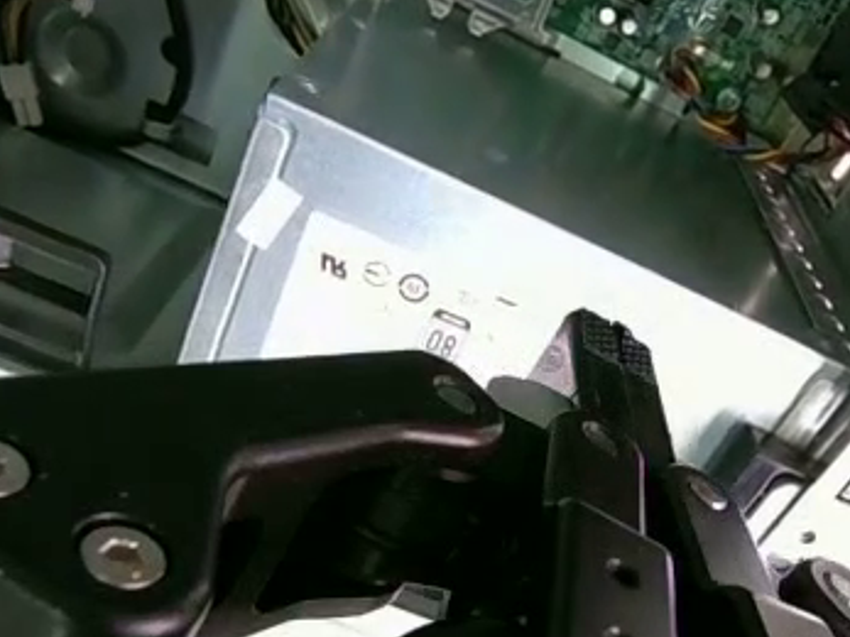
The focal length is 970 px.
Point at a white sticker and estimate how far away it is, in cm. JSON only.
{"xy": [278, 199], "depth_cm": 19.6}
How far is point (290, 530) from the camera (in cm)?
9.9
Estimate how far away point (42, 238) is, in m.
0.20
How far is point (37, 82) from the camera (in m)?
0.33
